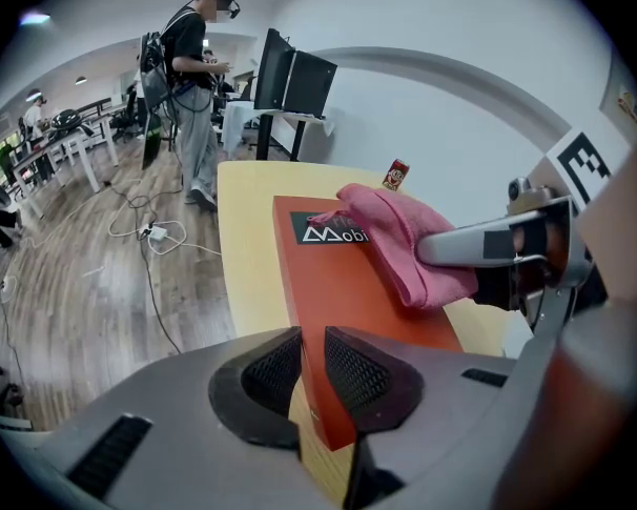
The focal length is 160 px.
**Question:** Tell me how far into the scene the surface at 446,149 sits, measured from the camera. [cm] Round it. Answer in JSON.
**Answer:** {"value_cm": 72}

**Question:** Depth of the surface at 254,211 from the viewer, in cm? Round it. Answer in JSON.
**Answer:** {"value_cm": 22}

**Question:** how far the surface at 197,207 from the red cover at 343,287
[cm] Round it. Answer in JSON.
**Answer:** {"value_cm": 149}

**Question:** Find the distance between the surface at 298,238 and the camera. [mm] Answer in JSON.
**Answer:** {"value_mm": 165}

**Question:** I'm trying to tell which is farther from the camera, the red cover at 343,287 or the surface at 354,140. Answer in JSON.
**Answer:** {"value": "surface at 354,140"}

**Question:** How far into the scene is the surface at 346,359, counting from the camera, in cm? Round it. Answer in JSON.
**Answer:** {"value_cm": 9}

